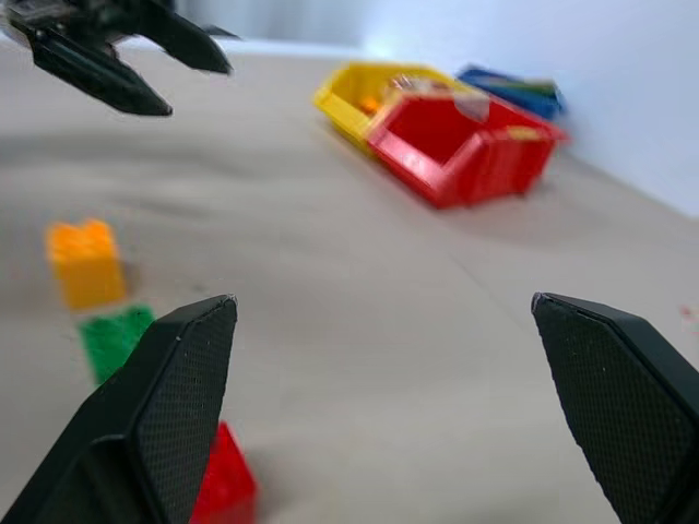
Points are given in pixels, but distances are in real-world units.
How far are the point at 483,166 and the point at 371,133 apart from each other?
120 mm

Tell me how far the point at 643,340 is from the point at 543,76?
70.2 centimetres

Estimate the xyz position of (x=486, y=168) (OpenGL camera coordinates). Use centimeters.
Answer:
(13.6, 8.9, -41.2)

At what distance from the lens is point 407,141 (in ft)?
1.57

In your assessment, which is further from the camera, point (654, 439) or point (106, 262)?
point (106, 262)

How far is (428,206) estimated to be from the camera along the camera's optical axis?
0.42 m

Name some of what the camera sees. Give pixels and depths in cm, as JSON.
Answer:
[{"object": "yellow-orange cube", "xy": [83, 261], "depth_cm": 22.5}, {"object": "red cube", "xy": [224, 483], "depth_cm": 14.7}, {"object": "green cube", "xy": [115, 337], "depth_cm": 18.7}]

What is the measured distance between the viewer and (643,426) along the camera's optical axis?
6.5 cm

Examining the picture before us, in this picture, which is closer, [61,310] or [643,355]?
[643,355]

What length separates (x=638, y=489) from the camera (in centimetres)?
6.6

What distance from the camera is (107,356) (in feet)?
0.59

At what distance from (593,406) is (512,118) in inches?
18.99

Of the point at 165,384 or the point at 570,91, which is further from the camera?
the point at 570,91

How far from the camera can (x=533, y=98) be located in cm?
55.7

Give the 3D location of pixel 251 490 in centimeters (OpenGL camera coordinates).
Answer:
(-3.2, -7.9, -14.7)

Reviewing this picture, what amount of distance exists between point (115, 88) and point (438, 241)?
0.26 metres

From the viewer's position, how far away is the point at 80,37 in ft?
0.83

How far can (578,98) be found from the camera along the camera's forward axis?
24.33 inches
